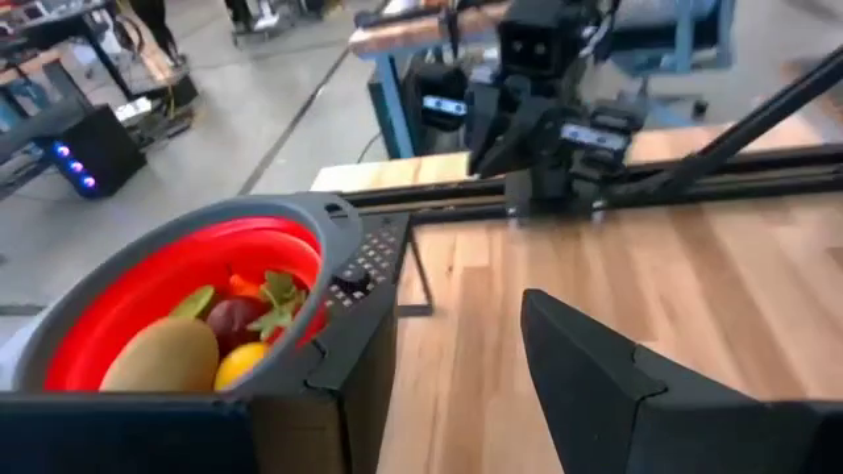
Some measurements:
Please estimate the fingertips' distance from the bowl at <120, 316>. Tell me briefly.
Answer:
12.3 in, roughly.
